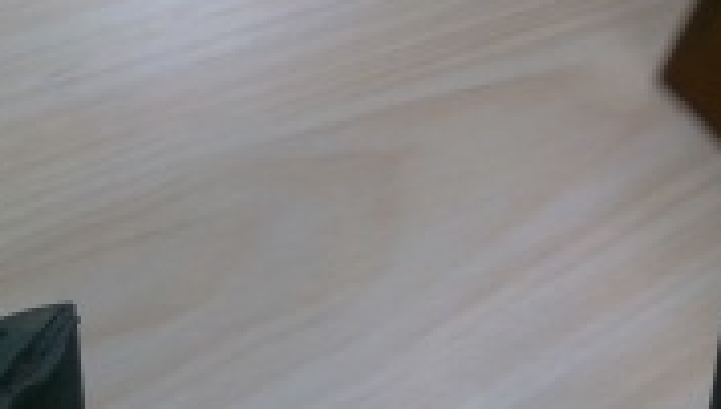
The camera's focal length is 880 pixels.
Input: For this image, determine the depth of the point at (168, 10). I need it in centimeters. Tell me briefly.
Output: About 19.3 centimetres.
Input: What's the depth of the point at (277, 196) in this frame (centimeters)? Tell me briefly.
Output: 16.5 centimetres, roughly.
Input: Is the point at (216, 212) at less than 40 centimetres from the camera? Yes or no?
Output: Yes.
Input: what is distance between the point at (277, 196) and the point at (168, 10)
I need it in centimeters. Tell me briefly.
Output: Around 5.6 centimetres, point to point.
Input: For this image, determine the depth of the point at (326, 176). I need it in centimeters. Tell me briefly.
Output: 16.9 centimetres or so.
